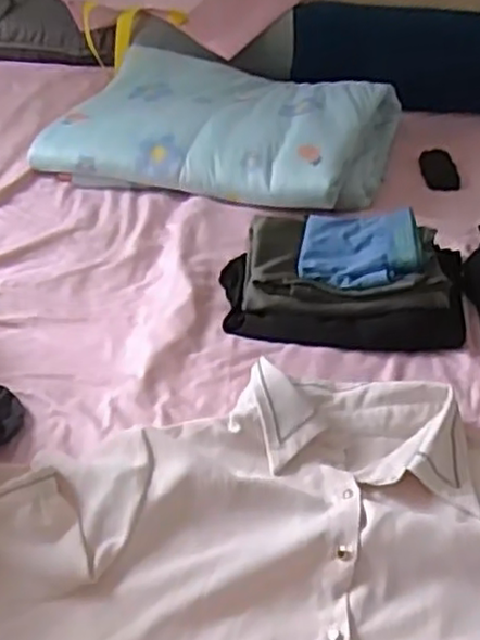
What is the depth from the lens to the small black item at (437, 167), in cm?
129.0
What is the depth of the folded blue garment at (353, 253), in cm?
96.2
